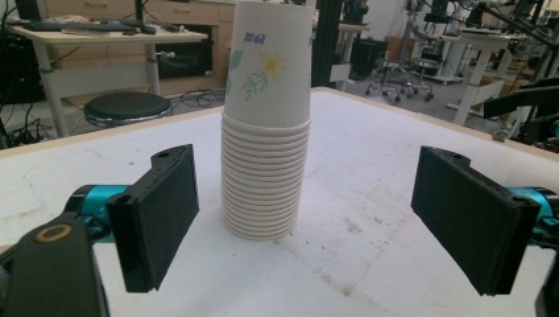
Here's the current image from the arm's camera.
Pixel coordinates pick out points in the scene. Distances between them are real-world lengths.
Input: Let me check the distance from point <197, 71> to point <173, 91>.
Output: Estimated: 0.31 m.
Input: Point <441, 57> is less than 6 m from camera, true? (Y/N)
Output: Y
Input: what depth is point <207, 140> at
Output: Looks like 0.41 m.
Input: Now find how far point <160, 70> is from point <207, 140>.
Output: 2.45 m or so.
